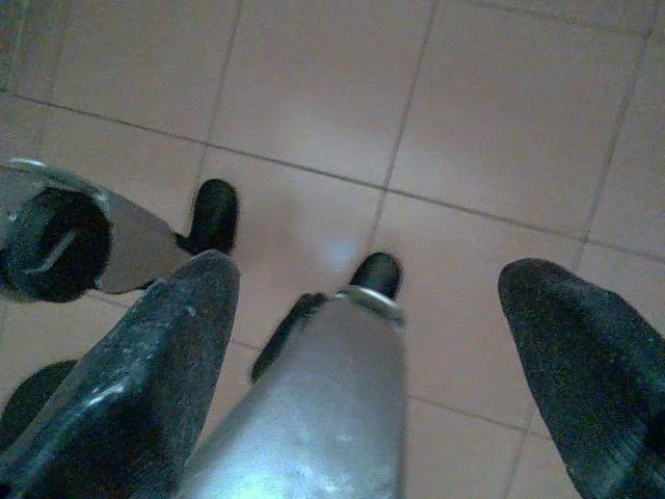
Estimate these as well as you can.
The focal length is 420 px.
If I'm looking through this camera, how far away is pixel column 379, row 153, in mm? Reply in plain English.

The camera's distance to pixel column 379, row 153 comes out to 646mm.

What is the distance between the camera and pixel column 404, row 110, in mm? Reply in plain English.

From where the picture was taken, pixel column 404, row 110 is about 639mm away.

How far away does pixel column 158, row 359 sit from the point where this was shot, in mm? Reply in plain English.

Pixel column 158, row 359 appears at a camera distance of 61mm.

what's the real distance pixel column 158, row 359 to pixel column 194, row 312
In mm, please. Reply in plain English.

Going straight from pixel column 158, row 359 to pixel column 194, row 312 covers 13mm.

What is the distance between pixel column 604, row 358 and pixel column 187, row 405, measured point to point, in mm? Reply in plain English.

Straight-line distance, pixel column 604, row 358 to pixel column 187, row 405: 68mm.

